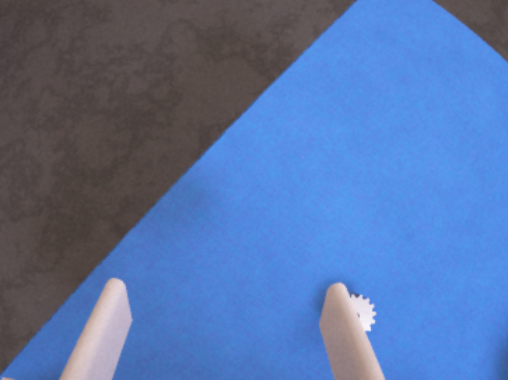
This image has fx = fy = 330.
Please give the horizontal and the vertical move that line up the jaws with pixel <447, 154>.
Right: 17.7cm, then up: 1.9cm.
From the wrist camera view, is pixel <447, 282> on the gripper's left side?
Nope.
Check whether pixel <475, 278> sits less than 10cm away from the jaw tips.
Nope.
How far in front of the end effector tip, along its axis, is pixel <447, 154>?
13.6cm.
